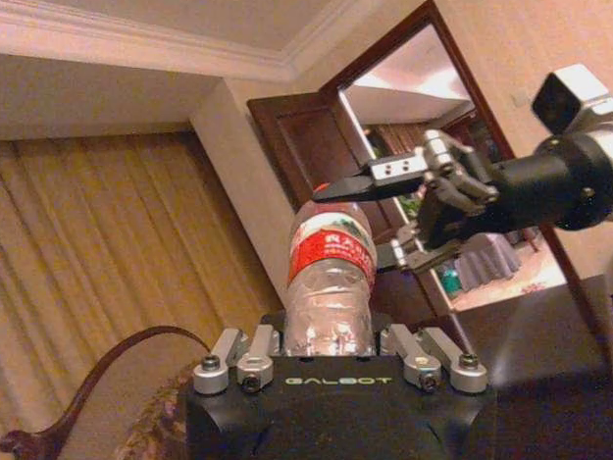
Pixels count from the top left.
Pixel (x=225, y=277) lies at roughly 232 cm from the camera.
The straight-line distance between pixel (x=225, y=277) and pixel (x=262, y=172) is 68 cm.
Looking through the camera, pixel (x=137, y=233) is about 209 cm away.
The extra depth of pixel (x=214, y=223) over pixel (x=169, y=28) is 52 cm.
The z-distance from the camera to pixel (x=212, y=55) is 212 cm.
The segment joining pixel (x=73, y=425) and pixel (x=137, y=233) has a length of 109 cm.
